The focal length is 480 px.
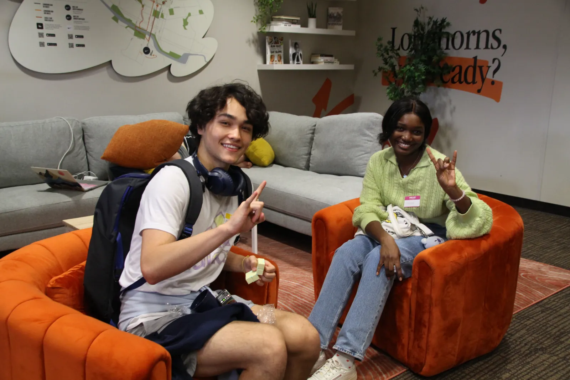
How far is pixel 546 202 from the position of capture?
4.20m

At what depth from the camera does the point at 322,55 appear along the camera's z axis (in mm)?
5230

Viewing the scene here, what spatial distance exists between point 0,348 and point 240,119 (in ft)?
2.89

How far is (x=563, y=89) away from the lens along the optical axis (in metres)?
3.96

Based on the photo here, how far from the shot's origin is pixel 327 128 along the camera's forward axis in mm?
3668

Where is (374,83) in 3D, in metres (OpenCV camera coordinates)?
(1.04, -1.25, 5.55)

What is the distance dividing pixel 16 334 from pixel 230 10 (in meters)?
4.05

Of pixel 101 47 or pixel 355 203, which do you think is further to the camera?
pixel 101 47

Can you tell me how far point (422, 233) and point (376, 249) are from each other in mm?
236

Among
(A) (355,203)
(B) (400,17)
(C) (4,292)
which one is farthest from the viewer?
(B) (400,17)

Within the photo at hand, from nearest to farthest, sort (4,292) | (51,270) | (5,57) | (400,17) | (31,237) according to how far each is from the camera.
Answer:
(4,292) < (51,270) < (31,237) < (5,57) < (400,17)

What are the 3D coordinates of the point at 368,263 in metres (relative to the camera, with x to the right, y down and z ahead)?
(0.34, 0.30, 1.93)

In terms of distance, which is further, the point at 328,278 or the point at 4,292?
the point at 328,278

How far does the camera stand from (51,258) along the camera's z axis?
4.97ft

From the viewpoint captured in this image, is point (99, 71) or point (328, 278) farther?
point (99, 71)

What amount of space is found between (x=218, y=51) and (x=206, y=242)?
3778mm

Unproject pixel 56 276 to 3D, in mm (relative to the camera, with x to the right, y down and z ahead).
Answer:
(-678, 258, 1412)

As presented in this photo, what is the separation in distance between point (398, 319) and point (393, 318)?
3 centimetres

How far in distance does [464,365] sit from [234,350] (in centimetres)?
124

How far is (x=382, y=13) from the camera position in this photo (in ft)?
17.5

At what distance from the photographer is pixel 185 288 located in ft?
4.45

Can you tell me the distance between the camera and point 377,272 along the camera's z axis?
6.16ft

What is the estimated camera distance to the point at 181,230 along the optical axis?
1298 millimetres
